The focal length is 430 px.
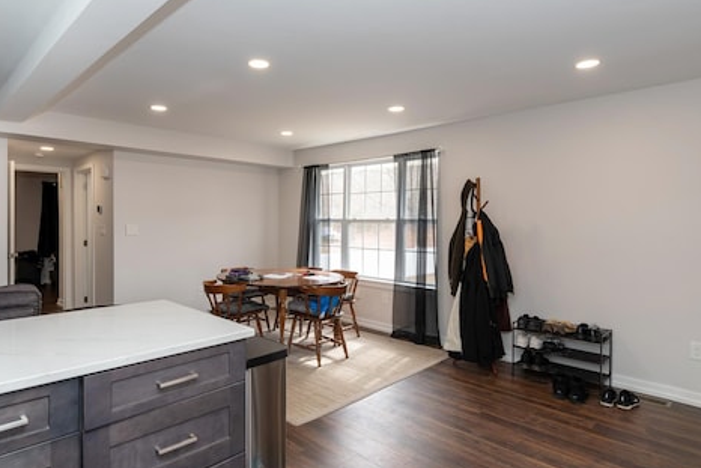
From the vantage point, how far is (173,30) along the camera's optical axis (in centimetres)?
242

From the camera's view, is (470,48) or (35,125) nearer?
(470,48)

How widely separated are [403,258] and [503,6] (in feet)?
10.2

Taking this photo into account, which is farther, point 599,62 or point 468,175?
point 468,175

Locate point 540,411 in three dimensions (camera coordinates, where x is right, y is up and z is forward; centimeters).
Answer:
(137, -129, 317)

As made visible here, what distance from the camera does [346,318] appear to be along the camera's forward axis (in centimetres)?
567

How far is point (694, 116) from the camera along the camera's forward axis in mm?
3412

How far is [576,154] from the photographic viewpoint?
3.91 meters

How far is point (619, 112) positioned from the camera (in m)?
3.70

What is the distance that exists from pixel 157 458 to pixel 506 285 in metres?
3.35

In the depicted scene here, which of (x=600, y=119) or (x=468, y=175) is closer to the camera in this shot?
(x=600, y=119)

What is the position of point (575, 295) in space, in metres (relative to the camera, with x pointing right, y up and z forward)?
(1.95, -0.55, 3.90)

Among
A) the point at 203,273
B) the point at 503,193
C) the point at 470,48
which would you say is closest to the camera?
the point at 470,48

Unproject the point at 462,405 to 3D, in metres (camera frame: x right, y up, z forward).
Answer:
(0.83, -1.28, 3.22)

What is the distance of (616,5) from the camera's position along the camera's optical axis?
7.53ft

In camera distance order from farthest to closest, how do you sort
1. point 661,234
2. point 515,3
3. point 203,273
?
point 203,273
point 661,234
point 515,3

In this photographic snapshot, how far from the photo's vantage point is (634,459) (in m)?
2.55

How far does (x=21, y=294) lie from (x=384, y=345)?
3483 mm

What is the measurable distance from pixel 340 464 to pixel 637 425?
6.84 feet

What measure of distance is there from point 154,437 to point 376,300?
4.09 m

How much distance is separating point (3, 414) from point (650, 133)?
4.30m

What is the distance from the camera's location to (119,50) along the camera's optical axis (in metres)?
2.66

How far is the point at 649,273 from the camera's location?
3.57 m
